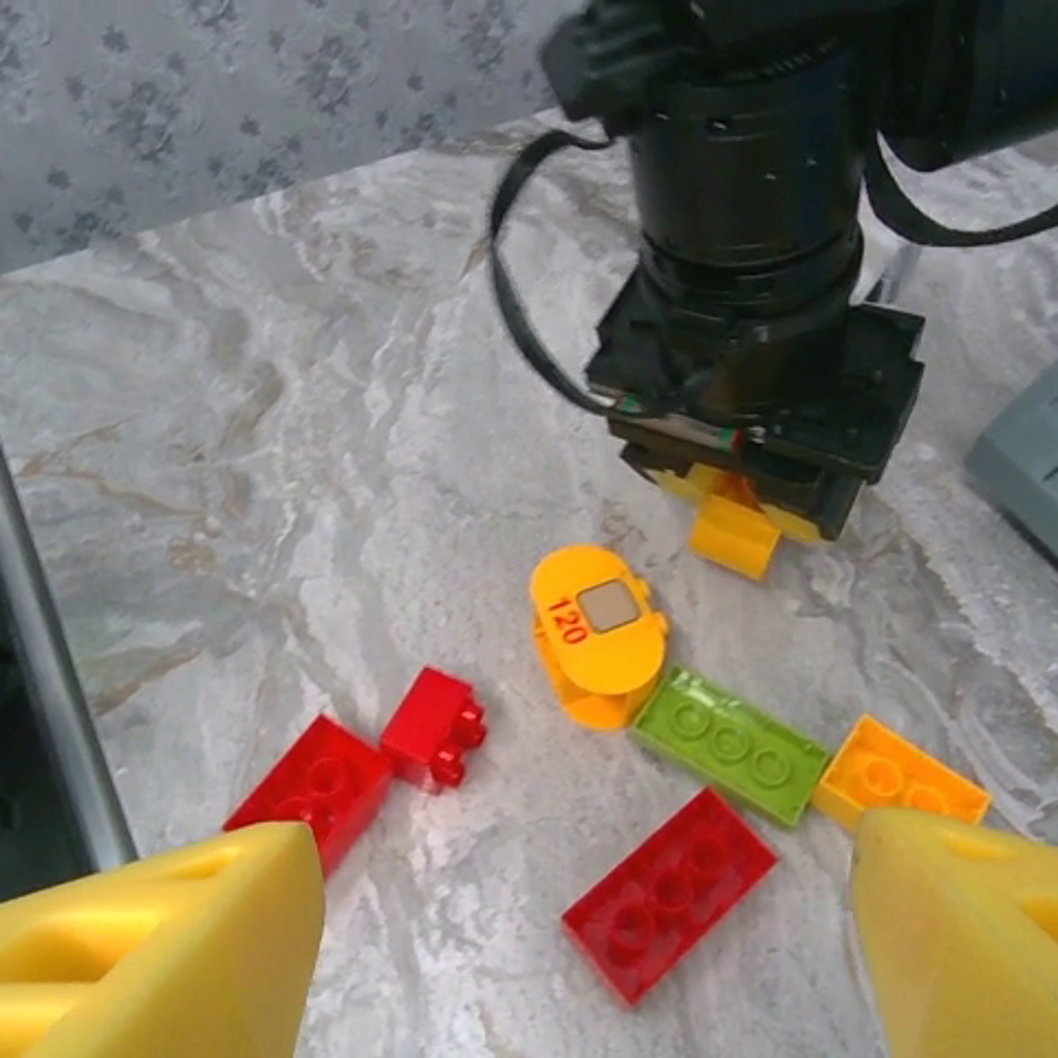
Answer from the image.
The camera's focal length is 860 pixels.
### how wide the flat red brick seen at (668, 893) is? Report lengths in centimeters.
3.2 cm

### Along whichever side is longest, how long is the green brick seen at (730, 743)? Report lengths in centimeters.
6.3 cm

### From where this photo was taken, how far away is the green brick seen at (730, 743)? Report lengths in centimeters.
30.5 cm

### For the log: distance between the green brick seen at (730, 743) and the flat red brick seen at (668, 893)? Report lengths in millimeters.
60 mm

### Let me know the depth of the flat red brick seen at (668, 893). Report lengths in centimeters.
26.5 cm

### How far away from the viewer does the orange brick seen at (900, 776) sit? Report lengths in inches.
11.3 in

